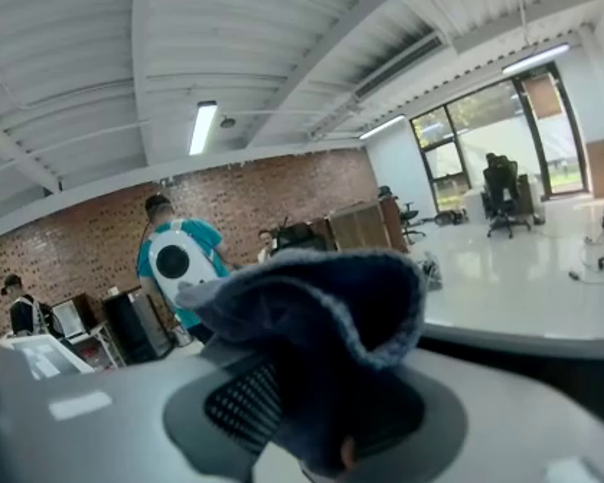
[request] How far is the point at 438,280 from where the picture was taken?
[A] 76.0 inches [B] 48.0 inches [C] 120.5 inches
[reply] A
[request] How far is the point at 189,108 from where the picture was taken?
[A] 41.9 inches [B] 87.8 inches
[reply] B
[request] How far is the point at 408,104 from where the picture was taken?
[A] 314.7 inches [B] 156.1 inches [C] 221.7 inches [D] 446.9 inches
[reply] B
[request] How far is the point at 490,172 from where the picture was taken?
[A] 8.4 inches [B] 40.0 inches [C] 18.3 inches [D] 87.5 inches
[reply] D
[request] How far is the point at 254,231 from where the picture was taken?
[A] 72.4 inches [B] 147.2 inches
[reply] B
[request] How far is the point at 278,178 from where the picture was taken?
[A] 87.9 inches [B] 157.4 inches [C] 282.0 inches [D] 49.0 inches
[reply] B
